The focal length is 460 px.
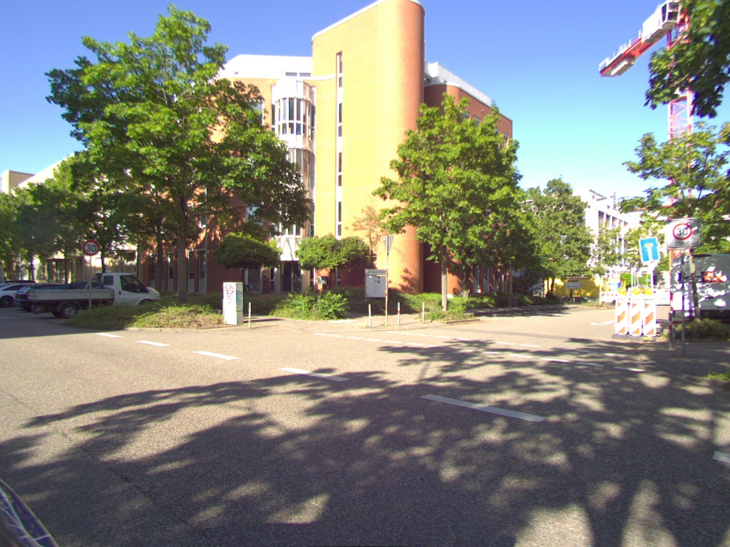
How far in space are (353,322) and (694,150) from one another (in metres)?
12.5

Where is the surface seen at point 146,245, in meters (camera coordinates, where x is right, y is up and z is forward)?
(-17.16, 2.10, 35.79)

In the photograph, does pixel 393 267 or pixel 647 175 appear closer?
pixel 647 175

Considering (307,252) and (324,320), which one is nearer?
(324,320)

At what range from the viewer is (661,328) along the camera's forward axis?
14.0 m

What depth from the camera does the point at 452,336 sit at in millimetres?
13333

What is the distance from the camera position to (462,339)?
12.7 meters

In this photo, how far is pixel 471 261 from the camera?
3047cm

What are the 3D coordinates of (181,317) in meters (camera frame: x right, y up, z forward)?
(-6.33, -1.48, 15.74)

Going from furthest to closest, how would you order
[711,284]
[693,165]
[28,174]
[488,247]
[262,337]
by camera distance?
[28,174] → [488,247] → [711,284] → [693,165] → [262,337]

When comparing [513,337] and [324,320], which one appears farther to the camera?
[324,320]

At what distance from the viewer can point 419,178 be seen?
61.6ft

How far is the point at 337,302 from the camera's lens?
19.3 meters

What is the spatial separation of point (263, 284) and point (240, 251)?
6.17 m

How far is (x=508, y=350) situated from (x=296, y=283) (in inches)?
1194

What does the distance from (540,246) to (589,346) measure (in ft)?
59.9

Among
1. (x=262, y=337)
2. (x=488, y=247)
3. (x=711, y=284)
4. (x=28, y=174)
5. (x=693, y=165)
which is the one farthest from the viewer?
(x=28, y=174)

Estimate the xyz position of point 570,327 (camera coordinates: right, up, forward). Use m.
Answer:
(7.66, -1.97, 16.95)

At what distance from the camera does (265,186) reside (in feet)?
51.8

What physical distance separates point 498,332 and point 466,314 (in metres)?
5.27

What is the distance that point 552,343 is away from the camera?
1177 cm

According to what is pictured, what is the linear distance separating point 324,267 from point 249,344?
17025 millimetres

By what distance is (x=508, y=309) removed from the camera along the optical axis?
2812 cm
